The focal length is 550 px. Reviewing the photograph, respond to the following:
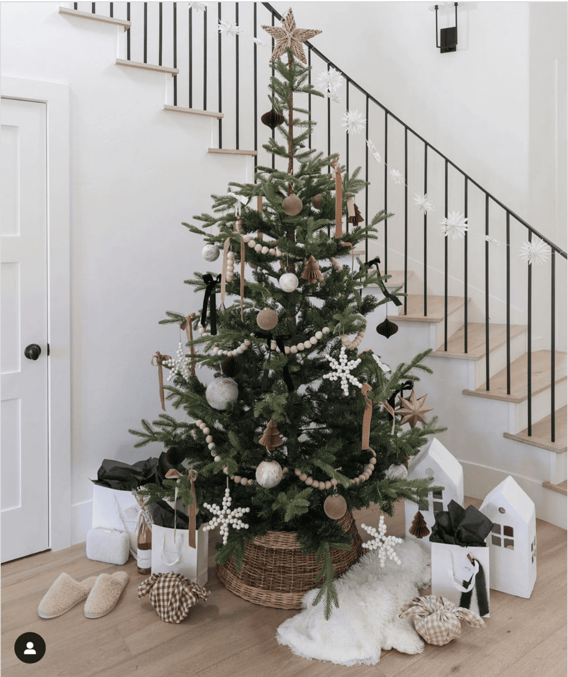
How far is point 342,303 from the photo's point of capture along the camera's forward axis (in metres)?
1.89

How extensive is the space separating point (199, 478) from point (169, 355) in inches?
34.1

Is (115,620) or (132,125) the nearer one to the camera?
(115,620)

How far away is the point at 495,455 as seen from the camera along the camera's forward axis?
2.87 m

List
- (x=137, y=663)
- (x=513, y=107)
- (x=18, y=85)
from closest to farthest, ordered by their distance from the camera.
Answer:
(x=137, y=663)
(x=18, y=85)
(x=513, y=107)

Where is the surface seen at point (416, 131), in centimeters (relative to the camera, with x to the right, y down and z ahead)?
(103, -160, 422)

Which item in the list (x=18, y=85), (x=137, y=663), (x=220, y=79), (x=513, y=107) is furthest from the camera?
(x=513, y=107)

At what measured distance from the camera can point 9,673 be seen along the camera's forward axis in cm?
166

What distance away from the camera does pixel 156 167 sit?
2541 mm

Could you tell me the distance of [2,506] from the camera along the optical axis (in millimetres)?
2262

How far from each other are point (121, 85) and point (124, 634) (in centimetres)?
219

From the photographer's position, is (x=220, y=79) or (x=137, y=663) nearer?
(x=137, y=663)

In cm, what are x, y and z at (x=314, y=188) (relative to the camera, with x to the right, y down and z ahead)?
(11, -53, 195)

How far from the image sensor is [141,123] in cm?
247

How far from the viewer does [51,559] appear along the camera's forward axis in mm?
2326

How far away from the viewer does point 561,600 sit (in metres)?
2.01

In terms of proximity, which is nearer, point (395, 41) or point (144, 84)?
point (144, 84)

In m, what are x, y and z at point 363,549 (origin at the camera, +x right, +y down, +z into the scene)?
(0.33, 0.88, 2.27)

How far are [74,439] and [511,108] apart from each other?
344 centimetres

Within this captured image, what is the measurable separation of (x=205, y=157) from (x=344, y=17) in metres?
2.41

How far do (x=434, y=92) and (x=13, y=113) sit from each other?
3.04 meters

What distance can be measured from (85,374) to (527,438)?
2.14m

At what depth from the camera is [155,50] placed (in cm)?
352
